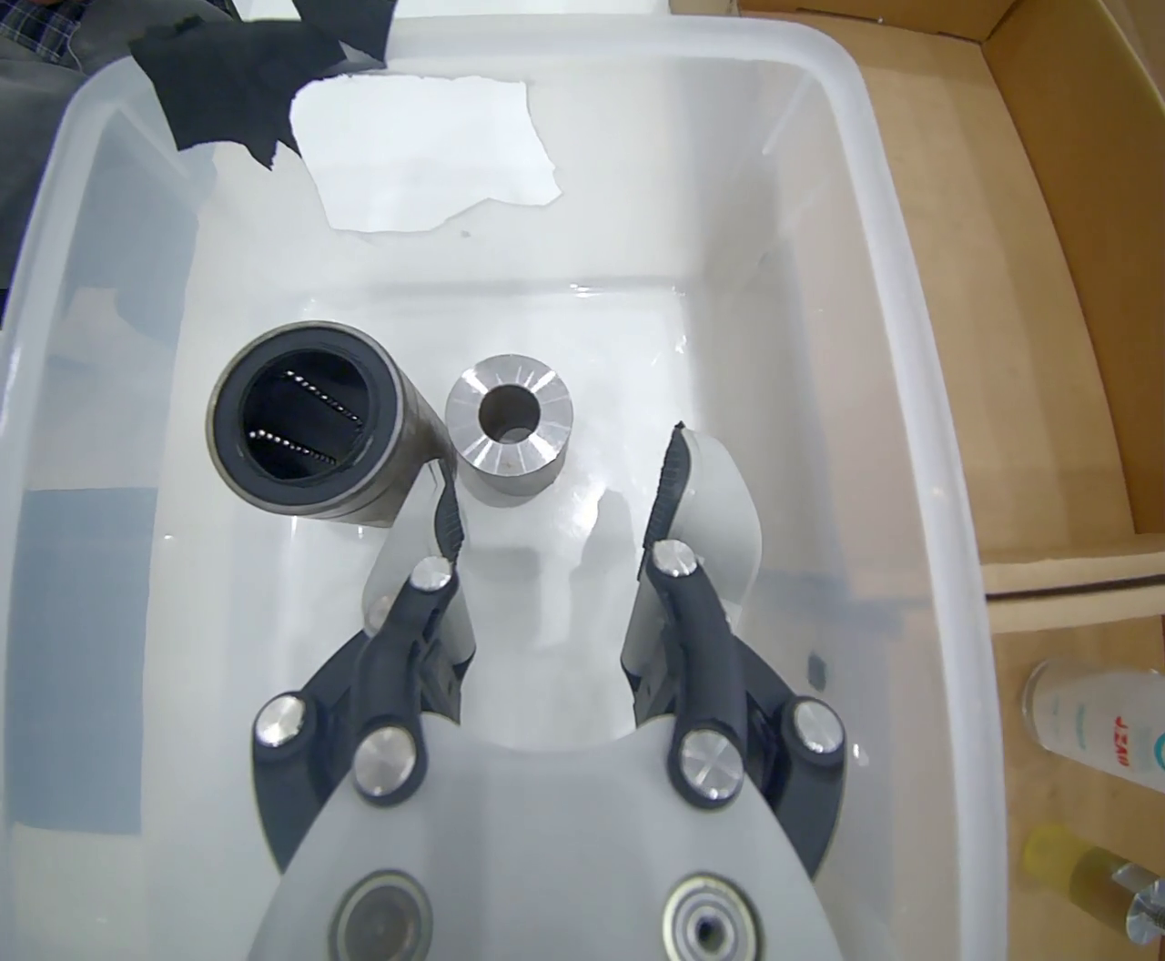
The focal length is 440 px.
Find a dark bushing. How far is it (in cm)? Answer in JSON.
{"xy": [317, 425], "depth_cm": 14.0}
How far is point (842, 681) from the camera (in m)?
0.105
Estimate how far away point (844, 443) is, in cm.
10.4
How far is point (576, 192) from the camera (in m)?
0.146
